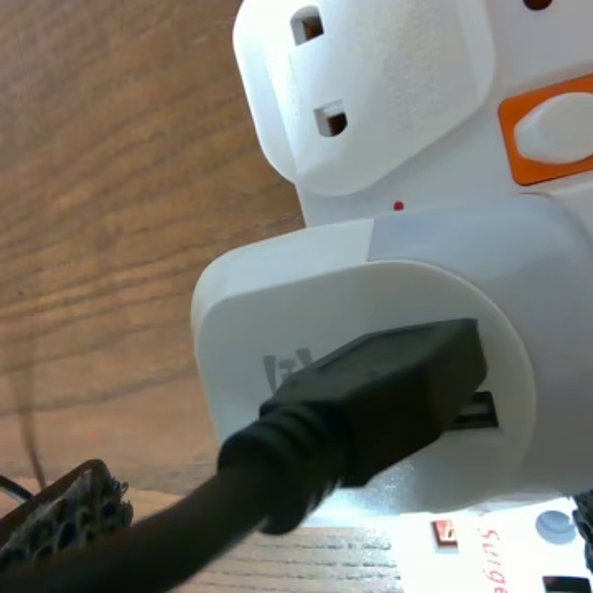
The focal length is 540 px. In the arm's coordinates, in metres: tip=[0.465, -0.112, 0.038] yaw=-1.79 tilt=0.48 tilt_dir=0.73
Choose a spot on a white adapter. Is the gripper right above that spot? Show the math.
White adapter: pixel (493, 262)
Where the gripper would land: (404, 401)
Error right in the picture ≈ 0.028 m
Error up in the picture ≈ 0.042 m
Picture right, in the arm's axes = (cos(yaw), sin(yaw)) = (cos(-1.79), sin(-1.79)) = (-0.217, -0.976)
Picture up, in the arm's axes = (-sin(yaw), cos(yaw)) = (0.976, -0.217)
Move = error right × picture right + error up × picture up = 0.028 × (-0.217, -0.976) + 0.042 × (0.976, -0.217) = (0.035, -0.036) m
Target = tip + move = (0.465, -0.112) + (0.035, -0.036) = (0.500, -0.148) m
Distance to move = √(0.035² + (-0.036)²) = 0.050 m
Lined up (within 0.02 m)? 0.050 ≥ 0.02, so no
